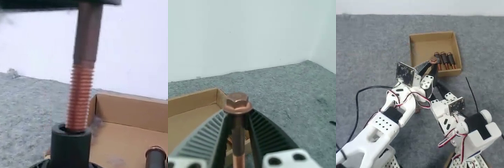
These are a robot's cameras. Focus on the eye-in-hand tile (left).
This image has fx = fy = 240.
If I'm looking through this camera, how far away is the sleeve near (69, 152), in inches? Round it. Looking through the camera, the sleeve near (69, 152) is about 4 in away.
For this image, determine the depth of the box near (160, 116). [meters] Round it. The range from the camera to the box near (160, 116) is 0.32 m.
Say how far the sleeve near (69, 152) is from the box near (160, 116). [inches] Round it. distance from the sleeve near (69, 152) to the box near (160, 116) is roughly 10 in
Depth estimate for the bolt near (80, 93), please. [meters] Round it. From the lens, the bolt near (80, 93) is about 0.11 m away.
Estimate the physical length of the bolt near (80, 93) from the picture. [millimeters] The true length of the bolt near (80, 93), not its pixel size, is 55 mm.
